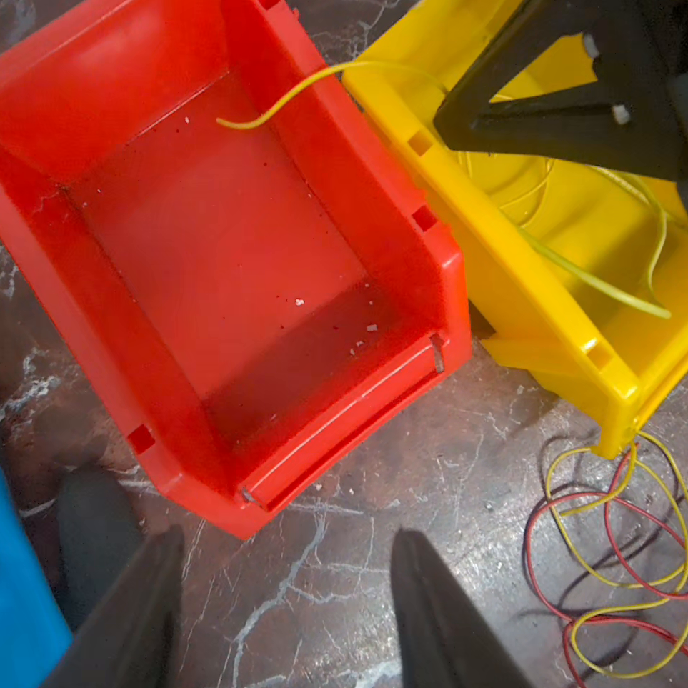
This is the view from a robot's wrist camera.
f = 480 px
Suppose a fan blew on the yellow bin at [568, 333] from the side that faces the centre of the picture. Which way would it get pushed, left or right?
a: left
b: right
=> b
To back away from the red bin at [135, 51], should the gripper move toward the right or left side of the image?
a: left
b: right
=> b
